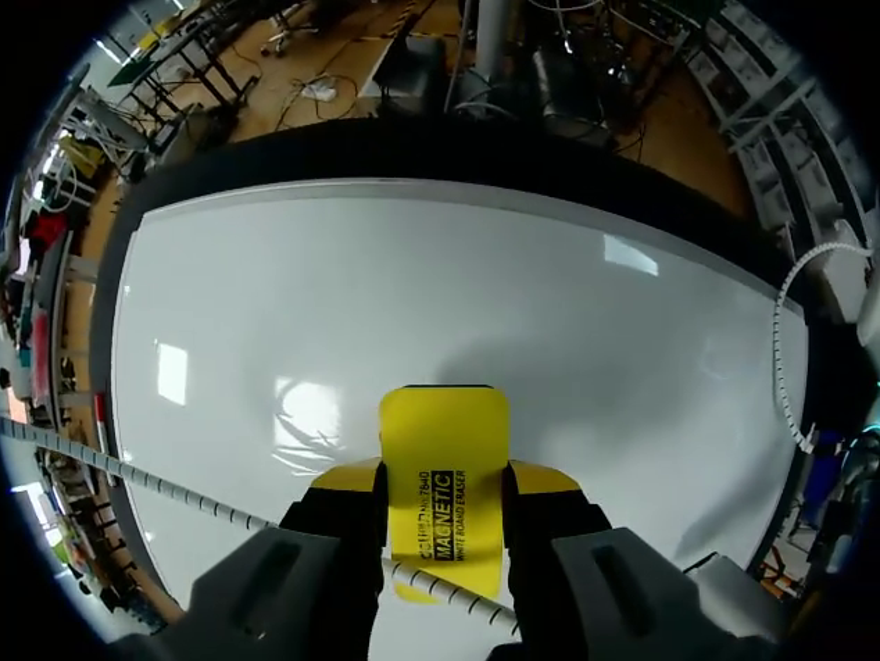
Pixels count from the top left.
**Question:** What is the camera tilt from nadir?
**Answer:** About 5 degrees.

